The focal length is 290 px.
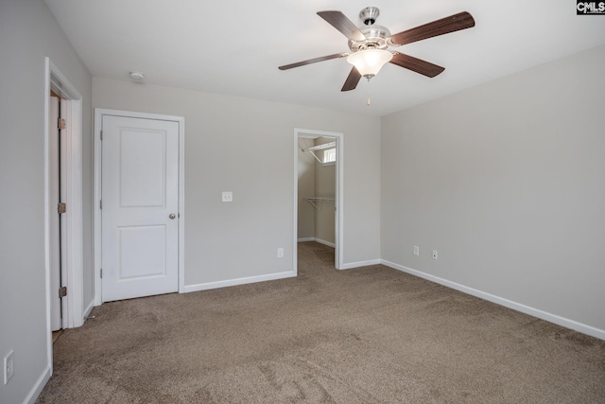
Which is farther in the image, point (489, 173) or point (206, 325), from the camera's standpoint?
point (489, 173)

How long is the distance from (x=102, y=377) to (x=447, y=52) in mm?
3579

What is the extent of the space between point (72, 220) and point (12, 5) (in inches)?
66.6

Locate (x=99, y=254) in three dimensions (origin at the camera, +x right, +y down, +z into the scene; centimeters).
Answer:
(-215, 55, 309)

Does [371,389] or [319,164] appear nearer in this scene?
[371,389]

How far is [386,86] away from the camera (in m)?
3.32

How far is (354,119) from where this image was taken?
14.8 feet

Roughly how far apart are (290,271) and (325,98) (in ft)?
7.82

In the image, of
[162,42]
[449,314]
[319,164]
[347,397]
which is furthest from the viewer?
[319,164]

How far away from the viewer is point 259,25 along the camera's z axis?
83.5 inches

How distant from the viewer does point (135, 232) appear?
3252 millimetres

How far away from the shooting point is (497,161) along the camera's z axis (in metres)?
3.12

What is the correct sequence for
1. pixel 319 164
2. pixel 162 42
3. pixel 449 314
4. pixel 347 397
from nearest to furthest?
pixel 347 397 < pixel 162 42 < pixel 449 314 < pixel 319 164

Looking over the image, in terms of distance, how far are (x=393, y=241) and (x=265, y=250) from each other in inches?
79.5

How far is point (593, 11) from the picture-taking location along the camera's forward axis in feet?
6.40

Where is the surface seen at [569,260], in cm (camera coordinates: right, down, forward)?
(237, 52, 258)

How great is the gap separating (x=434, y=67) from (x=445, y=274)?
8.71ft

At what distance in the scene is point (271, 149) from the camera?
154 inches

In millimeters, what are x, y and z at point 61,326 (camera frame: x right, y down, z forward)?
(-2086, 1082, 2523)

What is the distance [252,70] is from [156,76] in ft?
3.40

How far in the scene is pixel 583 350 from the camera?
2.22 metres

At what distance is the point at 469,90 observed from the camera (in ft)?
11.1
